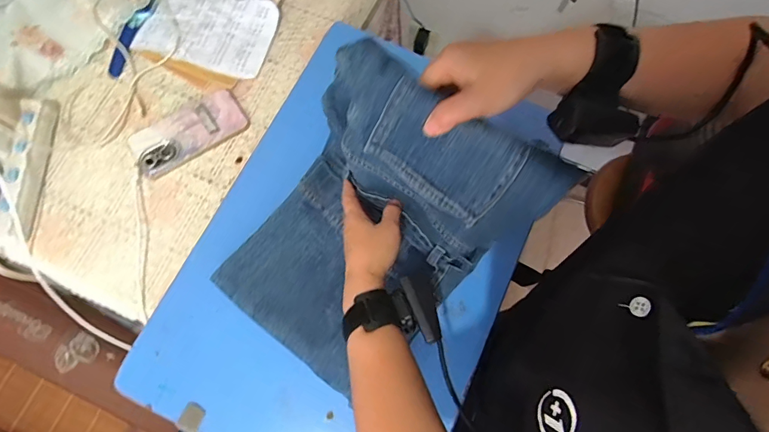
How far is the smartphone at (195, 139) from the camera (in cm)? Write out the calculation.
Edge pixels: (136, 162), (240, 104)
True size across the view ≈ 17.3 cm
Size in pixels = √((240 - 136)² + (162 - 104)²) = 119 px
Focal length ≈ 440 px
Distance = focal length · true size / size in pixels = 440 · 17.3 / 119 = 64.0 cm
